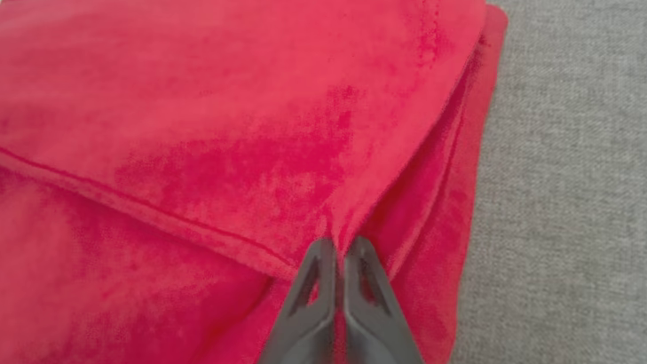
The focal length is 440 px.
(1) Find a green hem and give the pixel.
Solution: Green hem not visible
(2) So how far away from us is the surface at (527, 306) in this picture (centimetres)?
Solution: About 9.9 cm
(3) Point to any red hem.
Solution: (141, 197)
